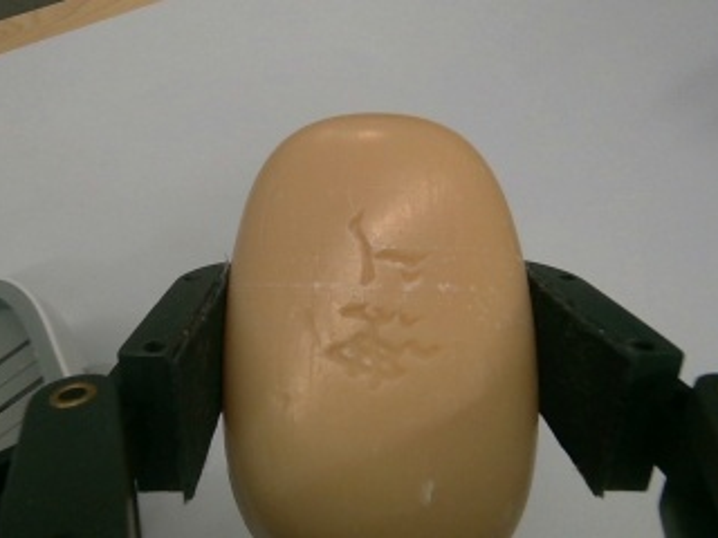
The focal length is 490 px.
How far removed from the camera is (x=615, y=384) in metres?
0.071

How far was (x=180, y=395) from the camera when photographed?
0.216 feet

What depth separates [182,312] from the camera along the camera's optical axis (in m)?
0.075

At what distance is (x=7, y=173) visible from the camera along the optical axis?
24.8cm

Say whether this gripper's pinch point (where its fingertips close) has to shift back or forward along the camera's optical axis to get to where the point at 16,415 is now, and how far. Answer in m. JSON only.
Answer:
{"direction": "forward", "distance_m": 0.036}

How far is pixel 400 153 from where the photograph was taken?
0.288 feet

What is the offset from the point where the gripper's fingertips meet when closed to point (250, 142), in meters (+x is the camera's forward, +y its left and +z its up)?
(0.159, 0.063, 0.079)

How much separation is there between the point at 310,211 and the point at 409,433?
0.039 metres

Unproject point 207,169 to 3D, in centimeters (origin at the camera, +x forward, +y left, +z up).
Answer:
(25.9, 8.3, 5.5)

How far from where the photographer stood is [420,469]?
7.1 centimetres

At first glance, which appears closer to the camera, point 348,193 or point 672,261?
point 348,193

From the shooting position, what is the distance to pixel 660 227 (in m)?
0.260

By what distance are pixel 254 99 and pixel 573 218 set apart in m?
0.192

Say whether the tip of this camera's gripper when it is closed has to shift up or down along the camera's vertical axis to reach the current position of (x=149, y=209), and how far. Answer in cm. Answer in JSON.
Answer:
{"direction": "up", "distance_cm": 3.7}

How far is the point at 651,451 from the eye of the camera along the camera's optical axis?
0.239 feet

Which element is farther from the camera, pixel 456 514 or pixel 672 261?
pixel 672 261

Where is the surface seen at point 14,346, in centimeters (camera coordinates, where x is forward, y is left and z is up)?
(15.7, 11.9, -2.7)

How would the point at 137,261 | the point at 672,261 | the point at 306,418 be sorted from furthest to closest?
1. the point at 672,261
2. the point at 137,261
3. the point at 306,418

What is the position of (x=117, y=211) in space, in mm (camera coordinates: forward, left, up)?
(240, 124, 29)

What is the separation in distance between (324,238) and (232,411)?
3.2 cm

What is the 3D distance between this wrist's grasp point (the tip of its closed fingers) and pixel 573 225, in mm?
182

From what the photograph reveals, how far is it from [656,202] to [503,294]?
0.232m

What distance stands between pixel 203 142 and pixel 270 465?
0.235 meters

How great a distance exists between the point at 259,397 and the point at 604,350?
0.051 metres

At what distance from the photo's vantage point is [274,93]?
0.969ft

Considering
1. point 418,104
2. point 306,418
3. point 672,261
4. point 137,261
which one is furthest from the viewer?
point 418,104

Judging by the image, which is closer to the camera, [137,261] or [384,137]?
[384,137]
